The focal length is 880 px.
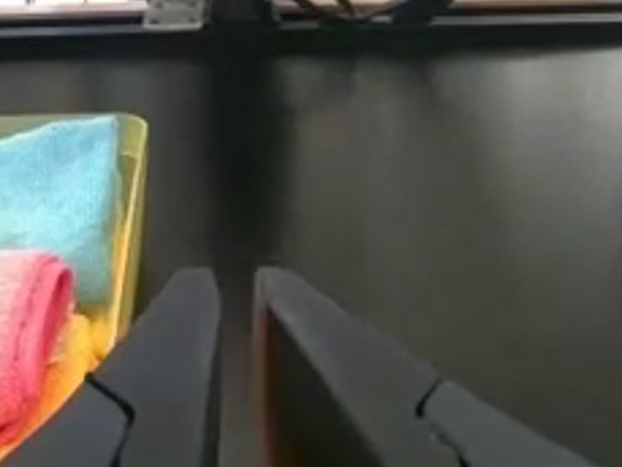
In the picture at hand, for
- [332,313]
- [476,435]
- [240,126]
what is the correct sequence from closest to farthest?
[476,435], [332,313], [240,126]

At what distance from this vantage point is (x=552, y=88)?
0.634m

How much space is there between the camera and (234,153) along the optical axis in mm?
535

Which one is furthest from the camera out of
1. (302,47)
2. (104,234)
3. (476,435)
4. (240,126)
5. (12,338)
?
(302,47)

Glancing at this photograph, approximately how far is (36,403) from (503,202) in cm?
28.3

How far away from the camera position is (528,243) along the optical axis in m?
0.450

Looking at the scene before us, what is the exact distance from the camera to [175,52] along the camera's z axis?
702 millimetres

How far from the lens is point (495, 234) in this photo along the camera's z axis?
45.7 centimetres

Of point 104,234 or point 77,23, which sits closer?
point 104,234

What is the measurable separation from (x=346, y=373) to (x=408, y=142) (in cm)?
47.9

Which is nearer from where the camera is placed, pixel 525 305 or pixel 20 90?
pixel 525 305

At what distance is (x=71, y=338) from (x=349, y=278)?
0.460ft

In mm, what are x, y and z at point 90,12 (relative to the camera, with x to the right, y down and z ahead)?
(-199, -201, 767)

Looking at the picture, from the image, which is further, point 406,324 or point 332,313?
point 406,324

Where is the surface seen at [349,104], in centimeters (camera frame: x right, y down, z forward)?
(2.4, -8.7, 60.2)

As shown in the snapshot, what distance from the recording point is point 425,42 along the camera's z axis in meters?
0.717

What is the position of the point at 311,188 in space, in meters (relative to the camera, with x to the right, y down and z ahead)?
(-0.002, -0.025, 0.496)

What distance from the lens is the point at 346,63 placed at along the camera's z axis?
67.2 cm

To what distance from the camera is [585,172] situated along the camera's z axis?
0.519 meters

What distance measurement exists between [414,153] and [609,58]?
0.762ft

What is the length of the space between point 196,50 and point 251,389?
0.413 m

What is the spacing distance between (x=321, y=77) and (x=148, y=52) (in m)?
0.154

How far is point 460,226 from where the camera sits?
46.4cm
